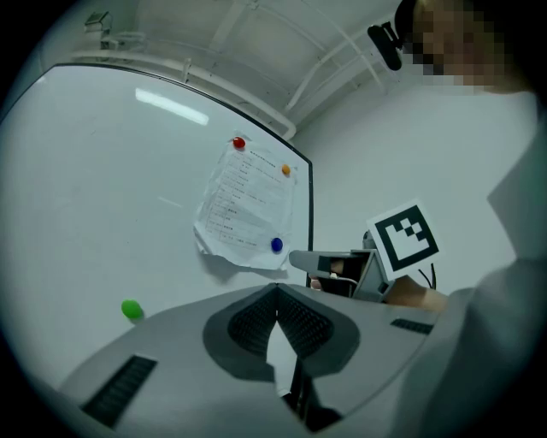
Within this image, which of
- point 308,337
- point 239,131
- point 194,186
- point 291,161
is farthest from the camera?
point 291,161

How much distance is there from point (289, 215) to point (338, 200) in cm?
91.1

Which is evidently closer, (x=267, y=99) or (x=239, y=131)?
(x=239, y=131)

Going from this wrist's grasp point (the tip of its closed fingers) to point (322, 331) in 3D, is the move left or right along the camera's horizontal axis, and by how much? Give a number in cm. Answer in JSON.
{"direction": "right", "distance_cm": 1.7}

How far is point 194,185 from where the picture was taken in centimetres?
19.7

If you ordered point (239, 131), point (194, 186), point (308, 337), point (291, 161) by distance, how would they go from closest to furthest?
point (308, 337), point (194, 186), point (239, 131), point (291, 161)

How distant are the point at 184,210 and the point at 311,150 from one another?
5.675 ft

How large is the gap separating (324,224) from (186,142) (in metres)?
1.101

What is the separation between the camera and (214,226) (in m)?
0.197

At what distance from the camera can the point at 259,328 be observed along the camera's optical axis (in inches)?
2.90

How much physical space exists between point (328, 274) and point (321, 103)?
7.378 feet

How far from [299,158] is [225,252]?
0.384 meters

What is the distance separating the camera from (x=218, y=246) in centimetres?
18.2

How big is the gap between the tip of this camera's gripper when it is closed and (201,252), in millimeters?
142

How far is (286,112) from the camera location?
126.0 cm

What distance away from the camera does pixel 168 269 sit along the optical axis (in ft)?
0.486

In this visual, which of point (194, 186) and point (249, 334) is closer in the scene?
point (249, 334)

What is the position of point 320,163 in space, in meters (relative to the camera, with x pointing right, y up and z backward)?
(0.522, 0.624, -1.328)

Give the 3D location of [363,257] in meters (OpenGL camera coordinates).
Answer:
(0.096, -0.041, -0.120)

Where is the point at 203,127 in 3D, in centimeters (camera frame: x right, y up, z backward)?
(-15.2, 20.1, -22.5)

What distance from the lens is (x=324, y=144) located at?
1364 millimetres

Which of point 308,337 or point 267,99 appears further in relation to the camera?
point 267,99

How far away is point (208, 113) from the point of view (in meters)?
0.238

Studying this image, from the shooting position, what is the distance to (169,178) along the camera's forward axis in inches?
6.77

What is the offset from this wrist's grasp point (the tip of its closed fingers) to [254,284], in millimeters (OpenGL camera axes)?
(-45, -67, -114)

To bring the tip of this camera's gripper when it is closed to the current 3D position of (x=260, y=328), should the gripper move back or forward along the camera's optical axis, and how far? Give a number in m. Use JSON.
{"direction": "back", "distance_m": 0.035}

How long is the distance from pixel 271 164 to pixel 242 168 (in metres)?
0.091
